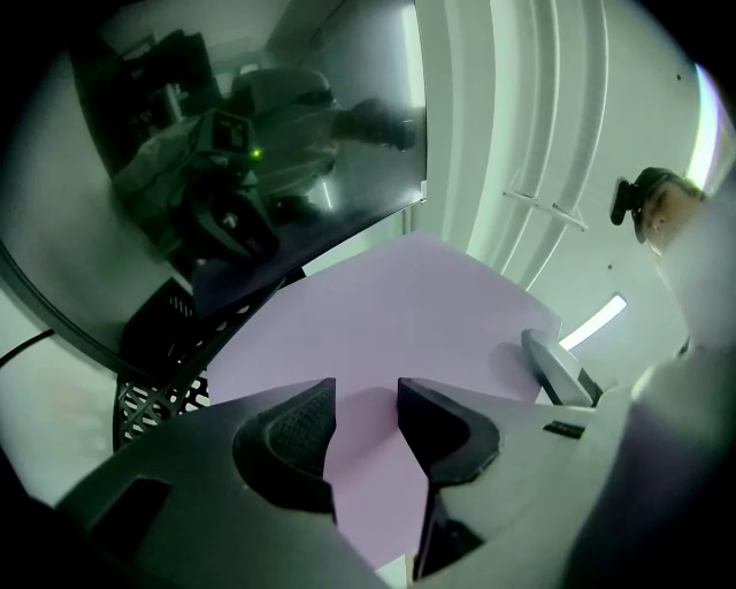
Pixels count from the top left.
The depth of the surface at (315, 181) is 4.2 inches.
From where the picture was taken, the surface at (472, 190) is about 29.7 inches away.
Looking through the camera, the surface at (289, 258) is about 5.0 inches away.
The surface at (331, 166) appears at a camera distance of 4.2 inches.
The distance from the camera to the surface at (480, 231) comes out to 36.6 inches.
